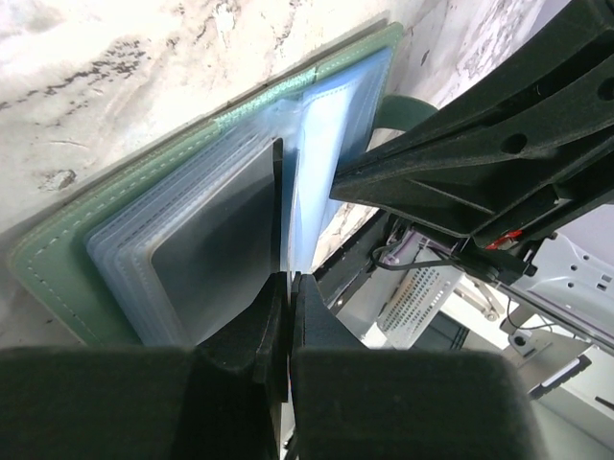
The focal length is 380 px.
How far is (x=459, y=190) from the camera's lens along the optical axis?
0.593ft

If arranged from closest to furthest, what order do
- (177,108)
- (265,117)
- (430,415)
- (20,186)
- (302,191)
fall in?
(430,415) → (20,186) → (177,108) → (265,117) → (302,191)

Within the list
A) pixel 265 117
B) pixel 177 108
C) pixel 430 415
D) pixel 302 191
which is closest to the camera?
pixel 430 415

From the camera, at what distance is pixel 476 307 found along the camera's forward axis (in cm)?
146.7

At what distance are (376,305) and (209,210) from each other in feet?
2.418

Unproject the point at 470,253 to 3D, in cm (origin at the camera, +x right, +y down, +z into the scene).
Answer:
(18.5, 2.2, 43.3)

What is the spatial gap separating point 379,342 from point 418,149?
997 millimetres

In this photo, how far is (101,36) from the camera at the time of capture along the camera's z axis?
6.9cm

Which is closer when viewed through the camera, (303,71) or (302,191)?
(303,71)

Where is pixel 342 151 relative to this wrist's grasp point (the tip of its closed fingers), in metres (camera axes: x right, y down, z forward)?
(0.022, -0.057, 0.025)

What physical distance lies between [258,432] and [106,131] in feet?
0.222

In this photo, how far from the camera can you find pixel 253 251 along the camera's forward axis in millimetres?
138

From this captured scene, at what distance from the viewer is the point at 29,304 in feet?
0.284

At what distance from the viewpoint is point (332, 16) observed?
0.411 ft

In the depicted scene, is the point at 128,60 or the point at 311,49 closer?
the point at 128,60

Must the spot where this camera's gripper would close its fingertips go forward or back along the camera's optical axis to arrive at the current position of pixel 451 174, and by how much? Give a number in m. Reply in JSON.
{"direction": "forward", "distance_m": 0.026}

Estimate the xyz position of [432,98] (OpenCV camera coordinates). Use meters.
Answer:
(0.095, -0.106, 0.291)

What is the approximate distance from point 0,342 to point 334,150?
128 mm

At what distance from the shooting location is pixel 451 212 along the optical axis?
199 millimetres

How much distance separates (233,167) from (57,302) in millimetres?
53

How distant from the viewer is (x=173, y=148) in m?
0.093

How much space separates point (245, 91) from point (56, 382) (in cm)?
9.6

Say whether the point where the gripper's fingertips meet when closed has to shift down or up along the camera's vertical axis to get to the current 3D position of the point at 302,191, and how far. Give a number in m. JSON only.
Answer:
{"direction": "up", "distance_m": 0.037}

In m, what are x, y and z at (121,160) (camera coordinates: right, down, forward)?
(-0.044, -0.017, 0.087)

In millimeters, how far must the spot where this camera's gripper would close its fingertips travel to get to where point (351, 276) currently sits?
255

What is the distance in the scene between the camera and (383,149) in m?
0.174

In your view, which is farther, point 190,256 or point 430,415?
point 190,256
